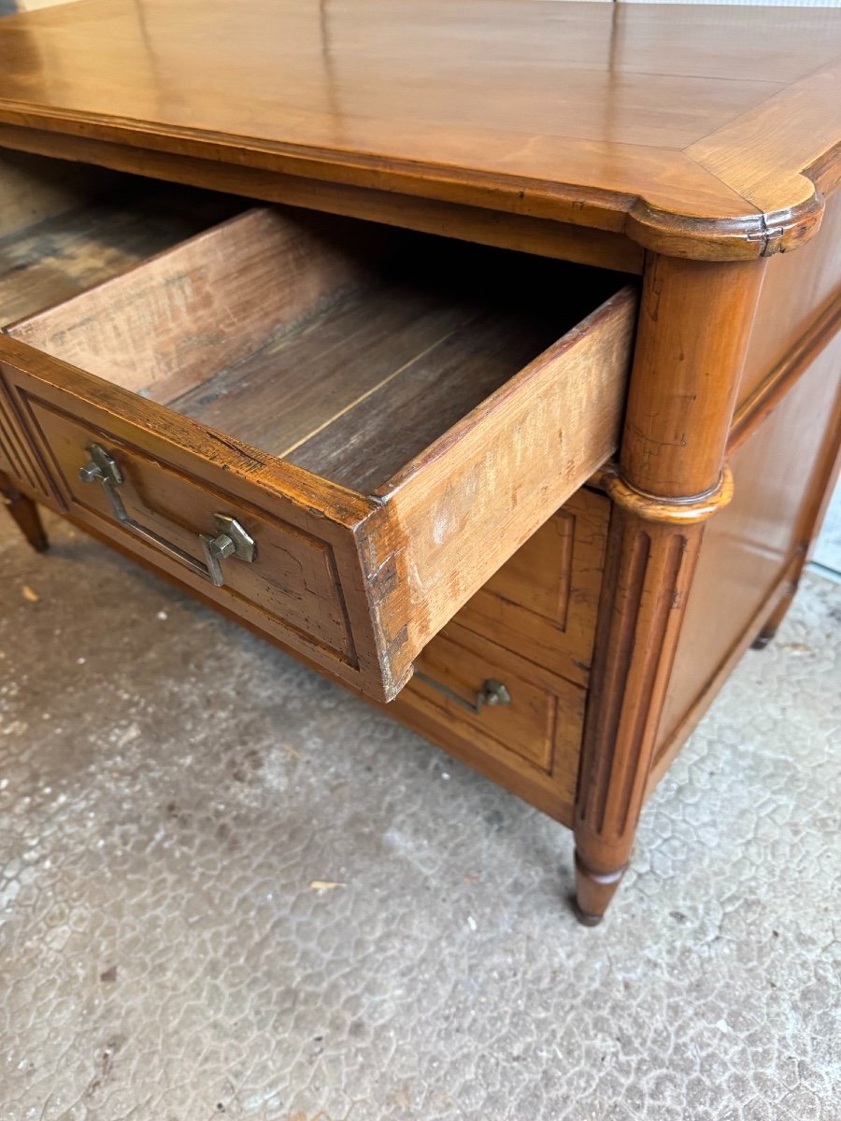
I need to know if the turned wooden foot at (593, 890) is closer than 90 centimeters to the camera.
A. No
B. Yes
A
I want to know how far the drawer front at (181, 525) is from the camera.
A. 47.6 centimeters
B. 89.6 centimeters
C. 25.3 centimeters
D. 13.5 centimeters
B
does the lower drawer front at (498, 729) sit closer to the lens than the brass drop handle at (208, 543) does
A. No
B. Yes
A
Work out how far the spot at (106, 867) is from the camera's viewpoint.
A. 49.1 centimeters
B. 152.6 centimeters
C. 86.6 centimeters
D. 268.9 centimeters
B
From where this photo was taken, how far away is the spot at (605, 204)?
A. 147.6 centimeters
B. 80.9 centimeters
B
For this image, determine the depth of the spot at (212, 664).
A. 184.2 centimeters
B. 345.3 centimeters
A
